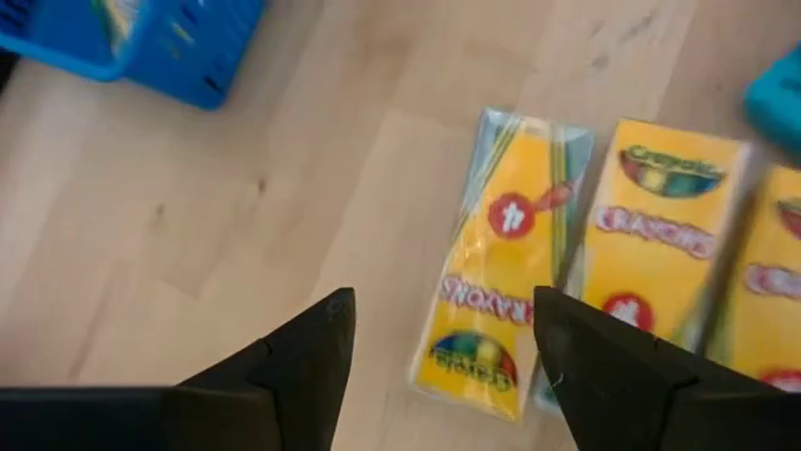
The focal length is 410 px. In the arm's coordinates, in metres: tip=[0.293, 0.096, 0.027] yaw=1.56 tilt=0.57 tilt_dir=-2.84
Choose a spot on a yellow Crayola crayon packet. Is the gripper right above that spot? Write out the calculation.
Yellow Crayola crayon packet: at (477, 351)
Spot straight below the gripper: (449, 301)
Offset right in the picture: about 0.009 m
Offset up in the picture: about -0.016 m
Picture right, in the arm's axes = (cos(yaw), sin(yaw)) = (cos(1.56), sin(1.56)) = (0.011, 1.000)
Picture up, in the arm's axes = (-sin(yaw), cos(yaw)) = (-1.000, 0.011)
Move = offset right * picture right + offset up * picture up = 0.009 * (0.011, 1.000) + (-0.016) * (-1.000, 0.011) = (0.016, 0.009) m
New position = tip + move = (0.293, 0.096) + (0.016, 0.009) = (0.309, 0.105) m
Length of the move = sqrt(0.016^2 + 0.009^2) = 0.018 m
Lined up (within 0.02 m)? 0.018 < 0.02, so yes
